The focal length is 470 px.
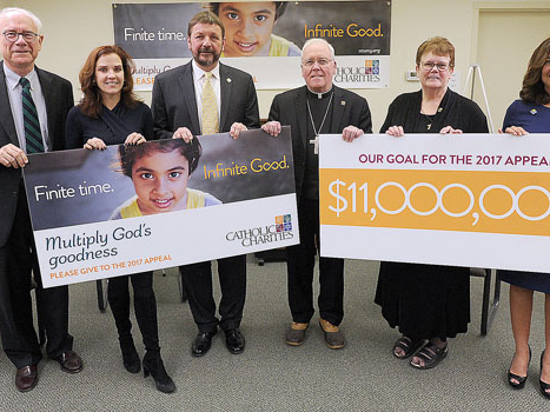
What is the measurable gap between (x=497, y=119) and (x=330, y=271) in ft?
12.3

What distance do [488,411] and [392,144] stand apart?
4.12 ft

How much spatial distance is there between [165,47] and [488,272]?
12.4 ft

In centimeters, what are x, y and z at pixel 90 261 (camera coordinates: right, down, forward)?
(-80, 24, 204)

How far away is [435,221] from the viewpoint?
2.10 m

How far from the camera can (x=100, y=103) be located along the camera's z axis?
2.11 m

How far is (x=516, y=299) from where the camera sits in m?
2.19

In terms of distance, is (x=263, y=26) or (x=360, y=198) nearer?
(x=360, y=198)

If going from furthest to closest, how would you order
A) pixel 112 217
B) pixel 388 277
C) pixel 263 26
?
pixel 263 26 → pixel 388 277 → pixel 112 217

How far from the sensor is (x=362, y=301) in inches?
128

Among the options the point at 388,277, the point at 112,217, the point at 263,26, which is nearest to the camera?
the point at 112,217

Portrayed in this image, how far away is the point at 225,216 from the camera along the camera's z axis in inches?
88.0

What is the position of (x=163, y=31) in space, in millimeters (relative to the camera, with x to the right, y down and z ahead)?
(-1148, -1795, 4809)

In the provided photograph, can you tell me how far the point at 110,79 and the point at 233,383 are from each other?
154 centimetres

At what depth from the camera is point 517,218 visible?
198 centimetres

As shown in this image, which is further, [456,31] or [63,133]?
[456,31]

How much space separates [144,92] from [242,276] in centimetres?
318

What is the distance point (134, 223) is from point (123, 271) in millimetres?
219

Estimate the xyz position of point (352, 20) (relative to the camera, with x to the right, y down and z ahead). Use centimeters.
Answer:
(80, -190, 477)

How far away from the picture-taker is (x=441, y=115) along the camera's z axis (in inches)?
84.3

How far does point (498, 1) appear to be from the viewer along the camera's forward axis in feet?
15.6

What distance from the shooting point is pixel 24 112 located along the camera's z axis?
82.5 inches

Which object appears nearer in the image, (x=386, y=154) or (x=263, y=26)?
(x=386, y=154)
